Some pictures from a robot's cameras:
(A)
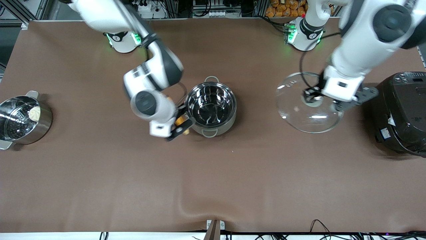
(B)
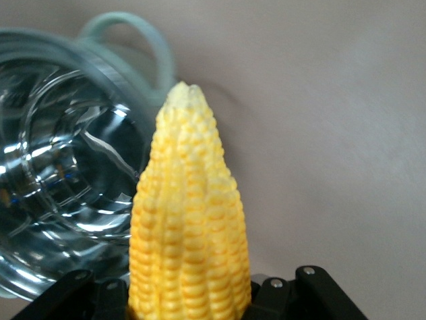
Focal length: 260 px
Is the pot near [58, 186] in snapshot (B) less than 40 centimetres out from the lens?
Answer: Yes.
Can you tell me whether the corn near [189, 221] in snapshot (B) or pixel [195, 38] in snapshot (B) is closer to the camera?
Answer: The corn near [189, 221] in snapshot (B).
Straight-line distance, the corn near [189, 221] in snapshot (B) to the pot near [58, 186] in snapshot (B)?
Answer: 28.0 centimetres.
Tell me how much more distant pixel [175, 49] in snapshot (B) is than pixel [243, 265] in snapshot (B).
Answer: 19.1 centimetres.
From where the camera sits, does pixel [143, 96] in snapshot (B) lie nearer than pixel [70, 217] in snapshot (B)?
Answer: Yes.
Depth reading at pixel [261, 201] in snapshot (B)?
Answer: 31.7 centimetres.
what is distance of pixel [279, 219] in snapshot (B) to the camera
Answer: 31.9 centimetres.
